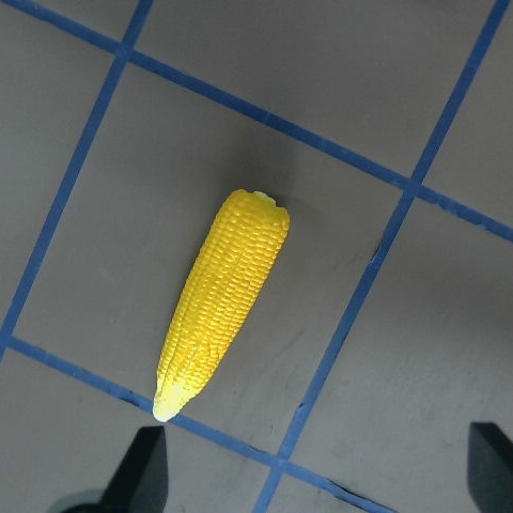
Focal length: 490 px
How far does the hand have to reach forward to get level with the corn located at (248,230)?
17.8 centimeters
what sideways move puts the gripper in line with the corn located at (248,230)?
left by 3.0 centimeters
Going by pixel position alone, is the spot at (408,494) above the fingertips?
no
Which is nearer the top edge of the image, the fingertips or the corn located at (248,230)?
the corn located at (248,230)
